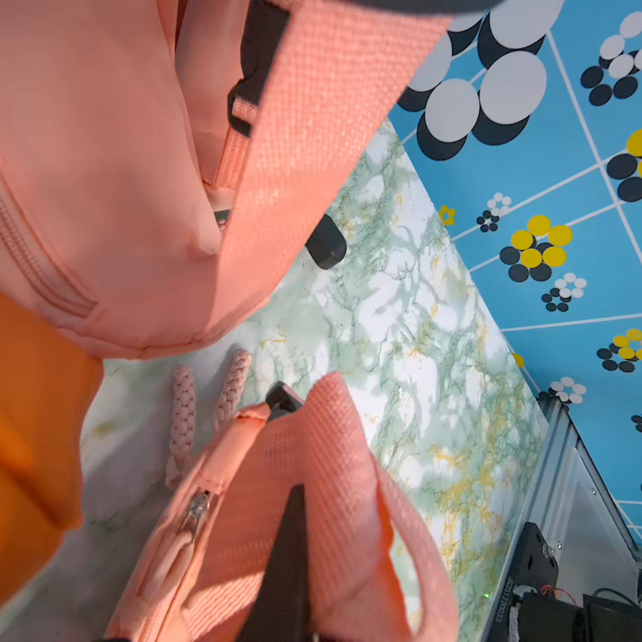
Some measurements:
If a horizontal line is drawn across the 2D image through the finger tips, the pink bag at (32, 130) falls above it.
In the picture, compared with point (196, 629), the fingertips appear higher.
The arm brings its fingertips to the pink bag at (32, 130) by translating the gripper 103 mm left, 81 mm up and 86 mm forward.
